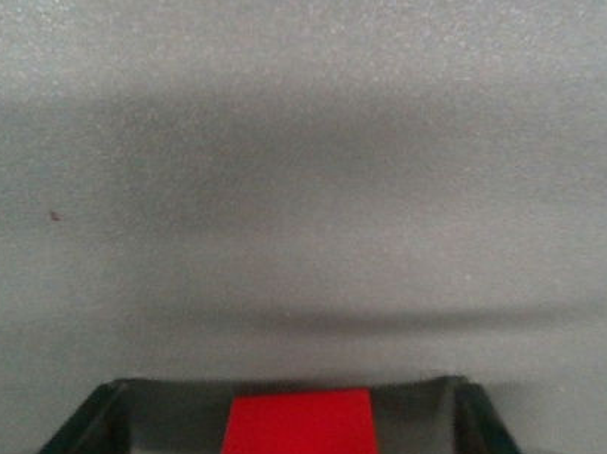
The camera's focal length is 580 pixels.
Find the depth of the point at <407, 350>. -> 5.7 inches
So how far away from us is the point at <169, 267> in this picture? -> 5.4 inches
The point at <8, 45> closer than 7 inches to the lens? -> yep
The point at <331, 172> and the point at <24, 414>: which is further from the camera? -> the point at <24, 414>
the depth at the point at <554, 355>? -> 5.7 inches
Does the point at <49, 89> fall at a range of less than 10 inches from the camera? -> yep
